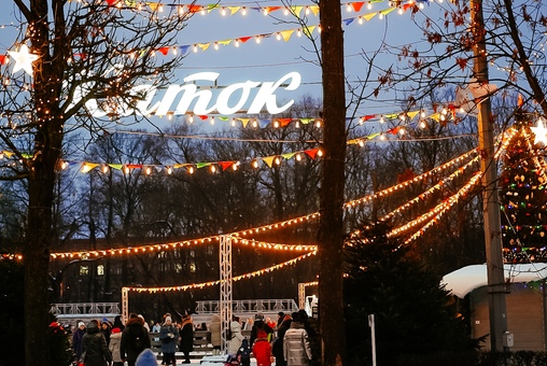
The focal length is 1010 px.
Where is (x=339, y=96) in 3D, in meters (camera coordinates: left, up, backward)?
(-0.90, 1.17, -13.65)

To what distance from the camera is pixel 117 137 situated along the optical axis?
65087 mm

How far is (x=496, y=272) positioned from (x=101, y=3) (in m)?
8.09

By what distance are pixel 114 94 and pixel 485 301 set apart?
12226 mm

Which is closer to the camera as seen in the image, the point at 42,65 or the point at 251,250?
the point at 42,65

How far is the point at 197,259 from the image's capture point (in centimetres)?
6468

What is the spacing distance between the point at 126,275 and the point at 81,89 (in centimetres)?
5573

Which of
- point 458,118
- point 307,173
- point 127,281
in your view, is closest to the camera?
point 458,118

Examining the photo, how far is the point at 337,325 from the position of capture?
13.2m

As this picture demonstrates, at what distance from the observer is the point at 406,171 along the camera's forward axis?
46.7 meters

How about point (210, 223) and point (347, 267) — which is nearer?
point (347, 267)

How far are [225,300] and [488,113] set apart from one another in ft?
70.5

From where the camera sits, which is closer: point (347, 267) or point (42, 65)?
point (42, 65)

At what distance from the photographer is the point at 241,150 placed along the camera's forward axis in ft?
195

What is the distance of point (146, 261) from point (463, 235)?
103ft

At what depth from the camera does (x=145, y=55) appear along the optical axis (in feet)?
46.2

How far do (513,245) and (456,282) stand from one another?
166 centimetres

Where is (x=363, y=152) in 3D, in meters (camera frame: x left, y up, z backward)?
(-5.31, 1.81, -59.48)

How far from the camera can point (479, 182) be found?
16183mm

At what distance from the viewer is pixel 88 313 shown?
194 feet

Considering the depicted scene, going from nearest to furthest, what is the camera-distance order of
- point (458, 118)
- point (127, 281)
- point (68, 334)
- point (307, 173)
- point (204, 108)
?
point (458, 118) < point (68, 334) < point (204, 108) < point (307, 173) < point (127, 281)

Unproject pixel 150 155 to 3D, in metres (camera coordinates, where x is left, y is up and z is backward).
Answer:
(7.97, 1.77, -65.10)

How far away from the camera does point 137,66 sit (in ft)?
45.7
